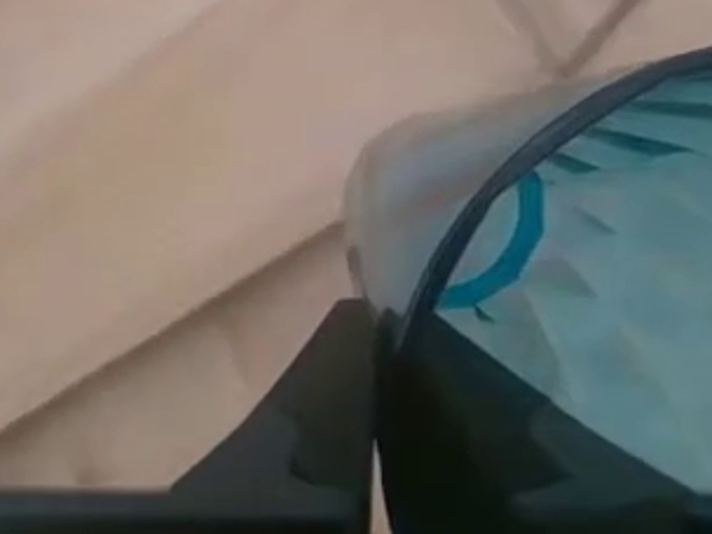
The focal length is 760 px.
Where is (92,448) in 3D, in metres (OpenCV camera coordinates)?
(-0.126, 0.086, 0.359)

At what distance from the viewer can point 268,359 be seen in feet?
1.177

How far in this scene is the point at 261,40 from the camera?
32.8 cm

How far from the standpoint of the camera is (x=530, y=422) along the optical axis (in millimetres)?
76

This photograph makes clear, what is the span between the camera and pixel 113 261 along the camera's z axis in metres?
0.324

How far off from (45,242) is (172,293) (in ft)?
0.205

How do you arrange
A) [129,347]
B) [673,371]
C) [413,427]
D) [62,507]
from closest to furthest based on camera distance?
[62,507] → [413,427] → [673,371] → [129,347]

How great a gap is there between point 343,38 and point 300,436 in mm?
279

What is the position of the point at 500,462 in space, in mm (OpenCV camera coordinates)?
(12, 17, 68)

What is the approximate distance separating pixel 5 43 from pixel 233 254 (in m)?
0.147

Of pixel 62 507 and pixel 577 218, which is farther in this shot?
pixel 577 218

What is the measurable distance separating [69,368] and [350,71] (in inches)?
6.86

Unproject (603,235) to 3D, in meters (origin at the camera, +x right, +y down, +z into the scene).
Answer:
(0.043, -0.006, 0.138)

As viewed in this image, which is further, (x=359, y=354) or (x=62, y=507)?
(x=359, y=354)

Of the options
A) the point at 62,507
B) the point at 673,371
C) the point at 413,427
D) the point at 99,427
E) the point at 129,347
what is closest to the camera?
the point at 62,507

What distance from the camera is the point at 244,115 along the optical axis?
325 millimetres

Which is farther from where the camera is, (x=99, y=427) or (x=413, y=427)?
(x=99, y=427)

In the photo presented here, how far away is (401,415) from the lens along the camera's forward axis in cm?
9.1

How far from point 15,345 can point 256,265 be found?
0.111 meters

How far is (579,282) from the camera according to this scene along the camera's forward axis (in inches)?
5.48

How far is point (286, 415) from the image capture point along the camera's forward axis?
7.4cm

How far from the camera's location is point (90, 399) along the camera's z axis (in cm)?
36.1

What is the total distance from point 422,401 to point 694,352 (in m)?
0.071
